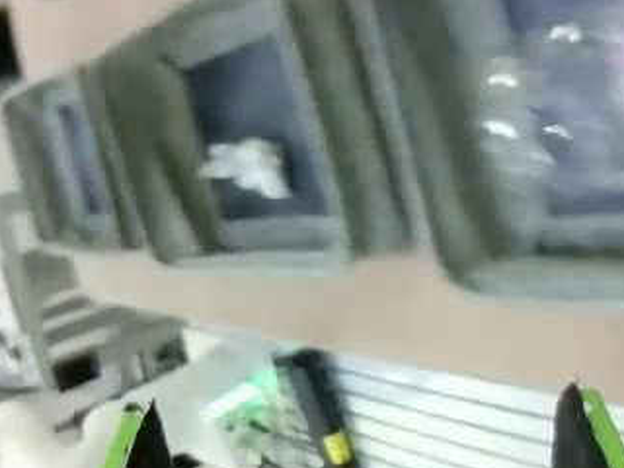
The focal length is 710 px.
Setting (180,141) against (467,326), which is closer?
(467,326)

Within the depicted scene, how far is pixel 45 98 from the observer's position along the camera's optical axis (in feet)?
3.097

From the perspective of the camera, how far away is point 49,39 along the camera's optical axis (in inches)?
36.82

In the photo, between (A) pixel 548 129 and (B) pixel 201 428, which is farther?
(B) pixel 201 428

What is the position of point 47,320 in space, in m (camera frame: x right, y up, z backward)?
(-0.868, -0.285, -2.235)

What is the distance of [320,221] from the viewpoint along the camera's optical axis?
0.595 metres

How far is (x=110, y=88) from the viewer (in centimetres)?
66.2

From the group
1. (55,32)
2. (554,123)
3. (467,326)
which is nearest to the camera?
(554,123)

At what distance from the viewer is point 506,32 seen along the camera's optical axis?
40.7cm

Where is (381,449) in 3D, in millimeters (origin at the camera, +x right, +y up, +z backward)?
(87, -272, -875)

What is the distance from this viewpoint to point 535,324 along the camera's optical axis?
18.28 inches

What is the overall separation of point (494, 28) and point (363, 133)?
116 millimetres

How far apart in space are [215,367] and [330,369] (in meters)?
0.209

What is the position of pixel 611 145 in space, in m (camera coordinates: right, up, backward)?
(0.169, 0.050, -0.380)

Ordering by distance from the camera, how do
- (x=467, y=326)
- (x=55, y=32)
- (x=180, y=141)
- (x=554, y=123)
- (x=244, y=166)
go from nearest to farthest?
(x=554, y=123)
(x=467, y=326)
(x=244, y=166)
(x=180, y=141)
(x=55, y=32)

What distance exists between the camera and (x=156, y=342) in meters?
2.394

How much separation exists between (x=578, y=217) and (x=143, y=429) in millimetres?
338

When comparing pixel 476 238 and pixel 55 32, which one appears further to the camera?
pixel 55 32

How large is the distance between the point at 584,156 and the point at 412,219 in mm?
155

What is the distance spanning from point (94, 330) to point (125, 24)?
177.6cm

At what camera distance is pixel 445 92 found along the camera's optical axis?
42.0cm

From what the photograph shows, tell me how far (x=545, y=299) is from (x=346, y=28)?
9.06 inches

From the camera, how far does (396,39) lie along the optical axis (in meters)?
0.394
